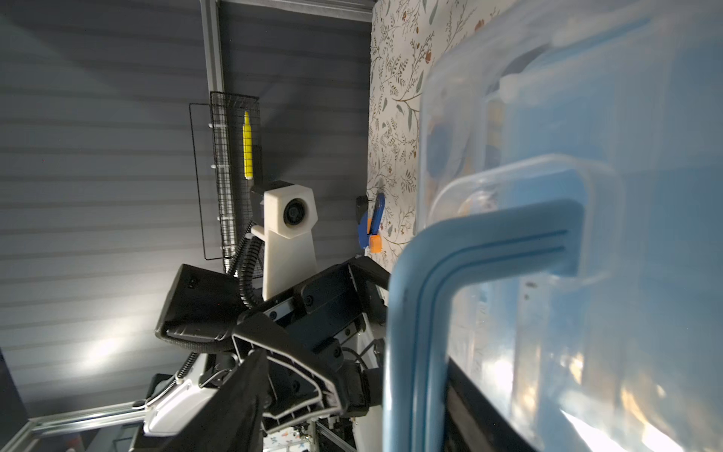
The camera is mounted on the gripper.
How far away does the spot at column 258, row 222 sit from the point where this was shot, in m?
0.195 m

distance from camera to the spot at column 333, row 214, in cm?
73.8 cm

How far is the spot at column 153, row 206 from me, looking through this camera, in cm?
62.9 cm

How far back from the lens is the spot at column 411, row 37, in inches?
16.4 in

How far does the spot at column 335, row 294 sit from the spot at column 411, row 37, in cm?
41.5 cm

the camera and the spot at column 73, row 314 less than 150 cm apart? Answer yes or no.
Yes

